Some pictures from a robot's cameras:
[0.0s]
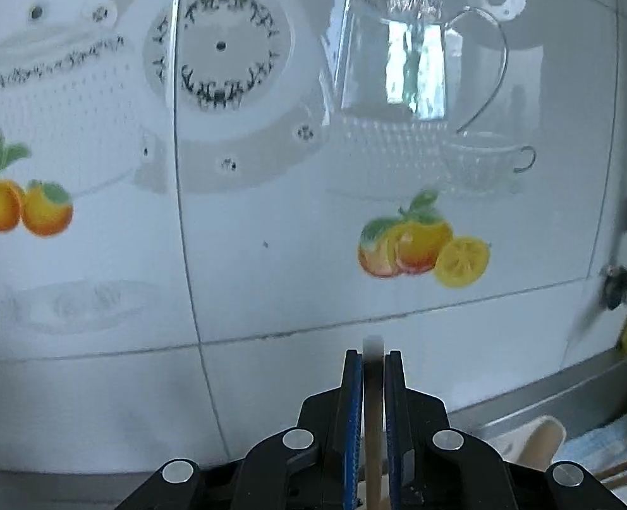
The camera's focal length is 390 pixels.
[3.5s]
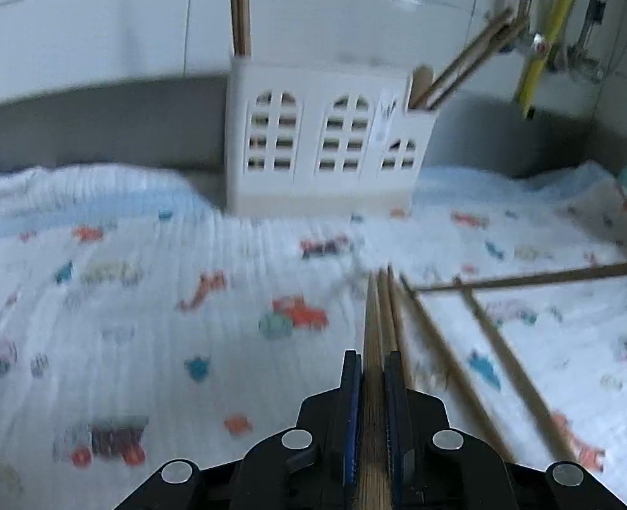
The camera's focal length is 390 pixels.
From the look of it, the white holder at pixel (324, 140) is 31.5 centimeters from the camera.
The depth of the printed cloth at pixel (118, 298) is 24.6 centimeters.
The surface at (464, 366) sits 22.2 centimeters from the camera.
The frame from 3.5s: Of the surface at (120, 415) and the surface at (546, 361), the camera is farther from the surface at (546, 361).
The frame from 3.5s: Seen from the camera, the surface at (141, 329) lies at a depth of 22.6 centimeters.
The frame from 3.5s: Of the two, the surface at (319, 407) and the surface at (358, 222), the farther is the surface at (358, 222).
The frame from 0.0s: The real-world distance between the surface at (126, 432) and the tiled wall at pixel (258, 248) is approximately 16.4 centimeters.
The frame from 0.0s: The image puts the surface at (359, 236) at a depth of 22.4 centimeters.
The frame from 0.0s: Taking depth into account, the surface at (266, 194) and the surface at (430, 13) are 13.9 centimeters apart.
